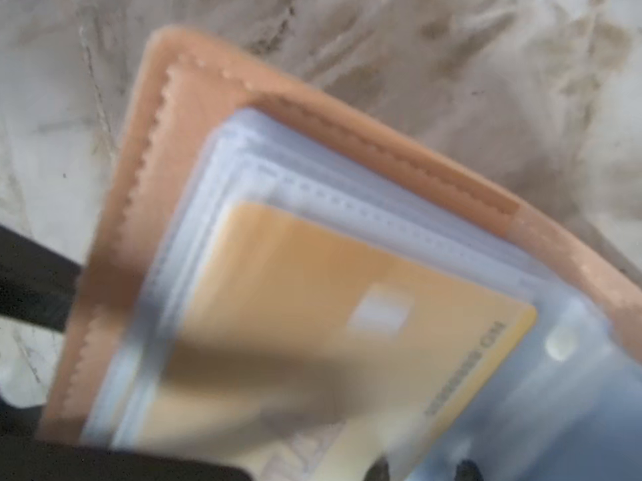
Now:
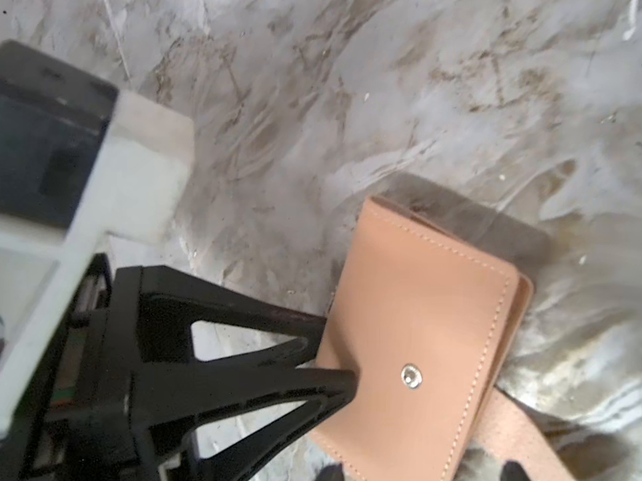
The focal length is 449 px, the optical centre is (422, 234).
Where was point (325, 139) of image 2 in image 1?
[523, 136]
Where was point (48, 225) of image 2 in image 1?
moved
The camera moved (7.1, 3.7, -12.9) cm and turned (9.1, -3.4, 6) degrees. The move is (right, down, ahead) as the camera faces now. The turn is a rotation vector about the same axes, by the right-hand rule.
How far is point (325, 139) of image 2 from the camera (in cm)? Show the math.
Same point in image 1: (523, 136)
Lens distortion: small, but non-square pixels can throw off triangulation
Depth ≈ 21.8 cm
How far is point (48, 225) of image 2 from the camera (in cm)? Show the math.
Same point in image 1: it moved, so can't triangulate
Depth ≈ 10.5 cm
